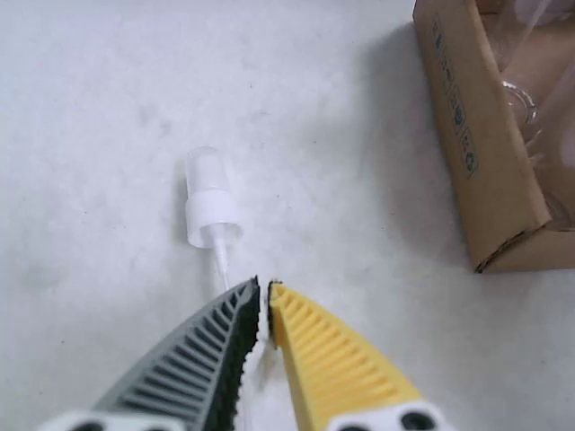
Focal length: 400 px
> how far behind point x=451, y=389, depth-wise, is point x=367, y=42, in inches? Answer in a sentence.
Measured from the camera, point x=367, y=42 sits behind point x=451, y=389 by 2.8 in.
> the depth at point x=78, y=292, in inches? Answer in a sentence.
The camera's distance to point x=78, y=292 comes out to 6.6 in.
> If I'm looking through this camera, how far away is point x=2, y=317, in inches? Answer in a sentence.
The camera sees point x=2, y=317 at a depth of 6.5 in.
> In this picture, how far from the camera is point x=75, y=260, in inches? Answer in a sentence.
From the look of it, point x=75, y=260 is 6.9 in from the camera.
